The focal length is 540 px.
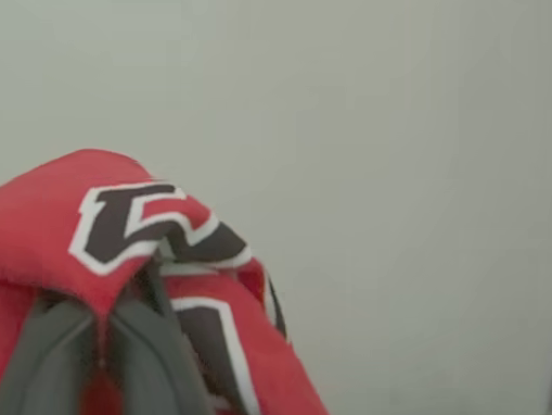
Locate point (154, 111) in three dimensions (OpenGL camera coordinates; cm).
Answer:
(-11.6, 9.5, -51.3)

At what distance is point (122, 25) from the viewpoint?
0.476m

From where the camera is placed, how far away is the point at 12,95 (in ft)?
1.401

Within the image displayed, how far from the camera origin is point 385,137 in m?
0.709

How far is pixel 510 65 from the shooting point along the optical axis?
0.823 m

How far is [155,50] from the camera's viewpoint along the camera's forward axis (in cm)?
50.2

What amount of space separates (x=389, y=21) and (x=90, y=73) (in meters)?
0.373

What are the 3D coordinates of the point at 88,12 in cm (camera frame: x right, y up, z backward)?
(-16.5, 17.9, -45.5)

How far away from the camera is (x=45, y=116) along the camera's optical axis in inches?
17.58

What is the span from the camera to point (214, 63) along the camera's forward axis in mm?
543

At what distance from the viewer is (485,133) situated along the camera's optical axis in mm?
816

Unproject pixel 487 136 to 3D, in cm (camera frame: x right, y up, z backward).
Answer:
(27.3, 9.7, -81.9)

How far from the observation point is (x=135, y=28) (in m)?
0.485
